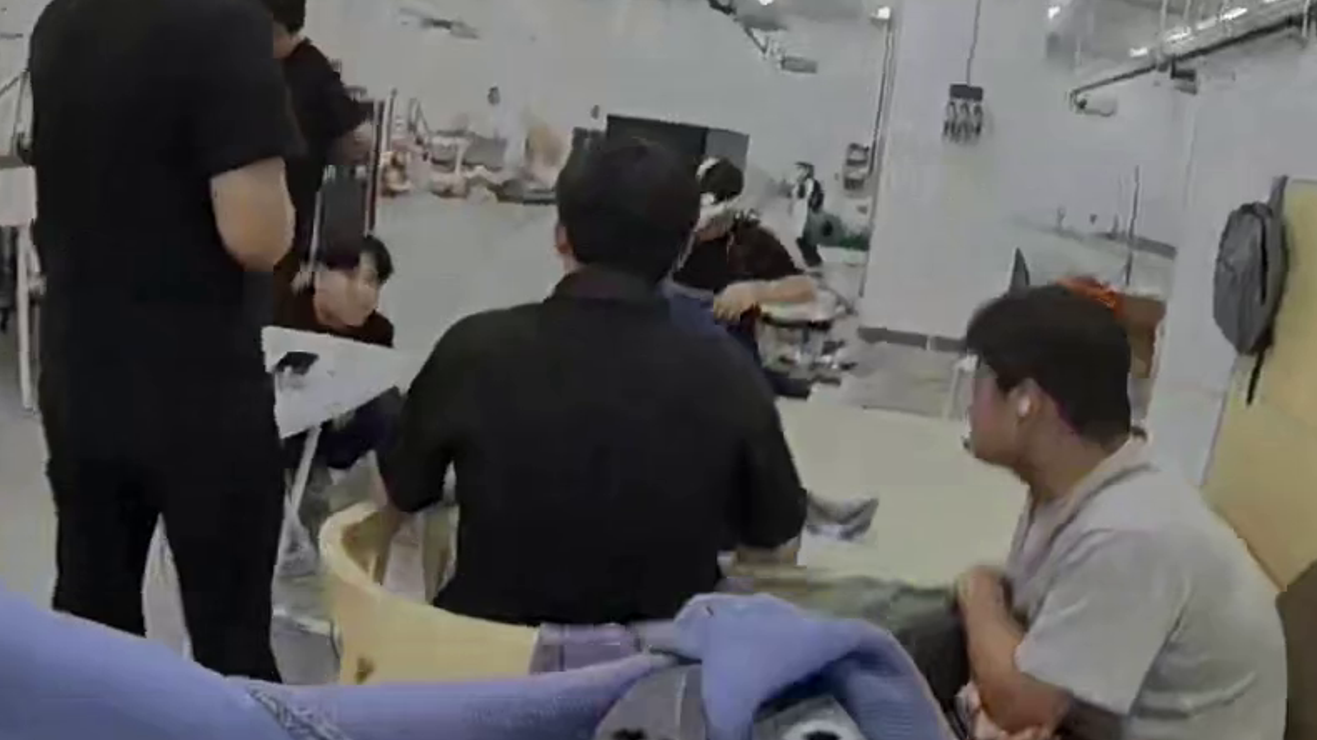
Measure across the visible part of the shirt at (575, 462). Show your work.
Actual size ≈ 42.3 cm
Edge pixels: (459, 519), (760, 373)
Size in the image = √((760 − 459)² + (519 − 373)²) = 335 px
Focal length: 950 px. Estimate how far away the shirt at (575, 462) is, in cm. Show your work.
Distance from the camera = focal length × actual size ÷ size in the image = 950 × 42.3 ÷ 335 = 120.0 cm
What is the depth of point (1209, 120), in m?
3.31
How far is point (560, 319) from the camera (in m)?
1.17
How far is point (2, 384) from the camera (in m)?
3.05
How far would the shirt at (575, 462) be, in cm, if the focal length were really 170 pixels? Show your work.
Distance from the camera = focal length × actual size ÷ size in the image = 170 × 42.3 ÷ 335 = 21.5 cm
